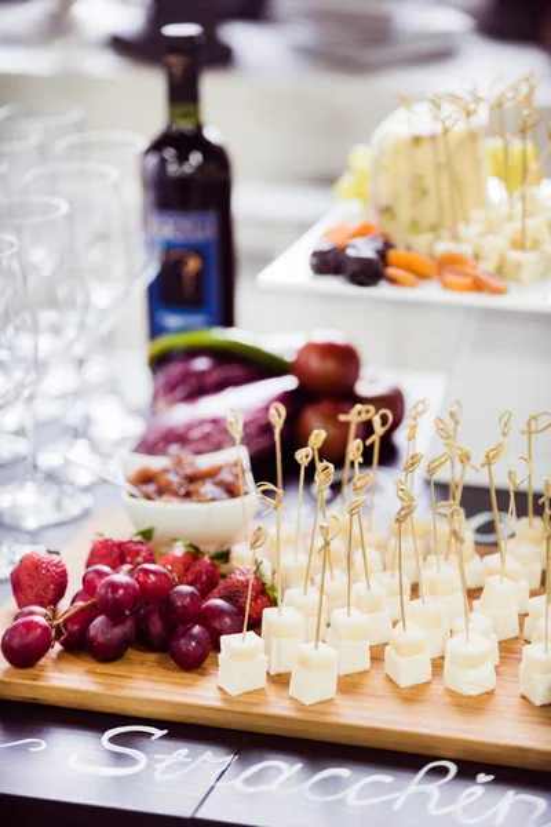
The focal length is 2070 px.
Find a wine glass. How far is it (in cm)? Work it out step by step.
Pixel: (95, 277)
Endpoints: (79, 484), (90, 164)
Size in pixels = sqrt((90 - 79)^2 + (484 - 164)^2) = 320 px
True size: about 22.7 cm
Distance = focal length * true size / size in pixels = 2070 * 22.7 / 320 = 146.8 cm
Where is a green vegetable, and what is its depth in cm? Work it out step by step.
Pixel: (221, 346)
Endpoints: (154, 339), (289, 364)
Size in pixels = sqrt((289 - 154)^2 + (364 - 339)^2) = 137 px
True size: about 10.6 cm
Distance = focal length * true size / size in pixels = 2070 * 10.6 / 137 = 160.2 cm
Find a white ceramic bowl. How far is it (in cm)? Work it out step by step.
Pixel: (189, 513)
Endpoints: (123, 498), (255, 512)
Size in pixels = sqrt((255 - 123)^2 + (512 - 498)^2) = 133 px
True size: about 8.7 cm
Distance = focal length * true size / size in pixels = 2070 * 8.7 / 133 = 135.4 cm
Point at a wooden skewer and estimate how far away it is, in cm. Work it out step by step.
Pixel: (240, 476)
Endpoints: (233, 408), (245, 542)
Size in pixels = sqrt((245 - 233)^2 + (542 - 408)^2) = 135 px
True size: about 8.5 cm
Distance = focal length * true size / size in pixels = 2070 * 8.5 / 135 = 130.3 cm
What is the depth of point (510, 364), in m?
1.472
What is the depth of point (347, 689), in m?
1.209
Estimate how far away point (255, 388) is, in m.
1.544
